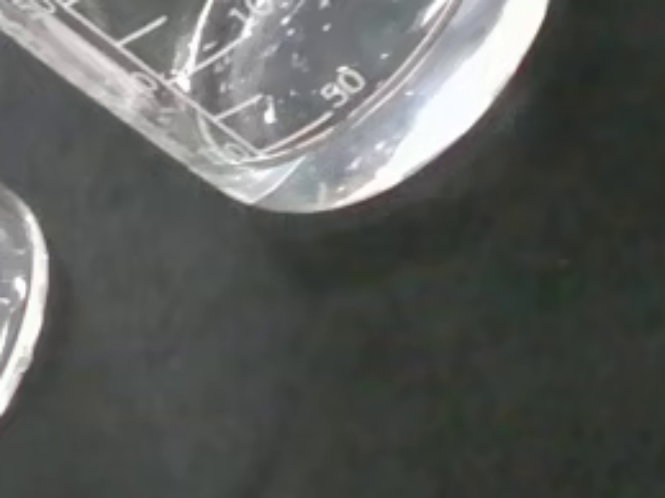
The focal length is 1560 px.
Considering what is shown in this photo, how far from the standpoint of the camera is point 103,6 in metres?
0.179

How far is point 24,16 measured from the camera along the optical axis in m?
0.182

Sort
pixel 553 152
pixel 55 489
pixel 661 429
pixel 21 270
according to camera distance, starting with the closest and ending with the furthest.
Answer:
pixel 661 429, pixel 553 152, pixel 55 489, pixel 21 270

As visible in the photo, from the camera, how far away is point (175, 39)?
0.603 ft

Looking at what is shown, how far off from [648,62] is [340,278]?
48 mm

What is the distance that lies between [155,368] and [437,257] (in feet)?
0.161

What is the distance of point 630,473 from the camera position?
0.541 feet

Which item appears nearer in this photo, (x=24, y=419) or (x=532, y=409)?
(x=532, y=409)

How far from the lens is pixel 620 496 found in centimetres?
16.5

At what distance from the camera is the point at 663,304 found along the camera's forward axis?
0.173m

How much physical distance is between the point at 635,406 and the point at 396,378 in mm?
33

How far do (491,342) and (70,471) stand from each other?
0.072 metres

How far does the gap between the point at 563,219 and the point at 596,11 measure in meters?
0.030

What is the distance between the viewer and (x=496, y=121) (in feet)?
0.662

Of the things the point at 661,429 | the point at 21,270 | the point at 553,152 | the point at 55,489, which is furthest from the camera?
the point at 21,270

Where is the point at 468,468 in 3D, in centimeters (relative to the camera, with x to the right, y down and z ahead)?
(1.5, 2.5, 17.9)

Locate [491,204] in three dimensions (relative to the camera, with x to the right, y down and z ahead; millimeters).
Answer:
(20, -6, 196)

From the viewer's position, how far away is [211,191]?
23.6 centimetres

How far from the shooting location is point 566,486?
16.9 centimetres

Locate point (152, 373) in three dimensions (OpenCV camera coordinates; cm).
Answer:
(-2.6, 1.8, 22.3)

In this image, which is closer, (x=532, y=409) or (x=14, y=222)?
(x=532, y=409)

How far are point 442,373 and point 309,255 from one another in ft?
0.109

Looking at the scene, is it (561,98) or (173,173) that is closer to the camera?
(561,98)
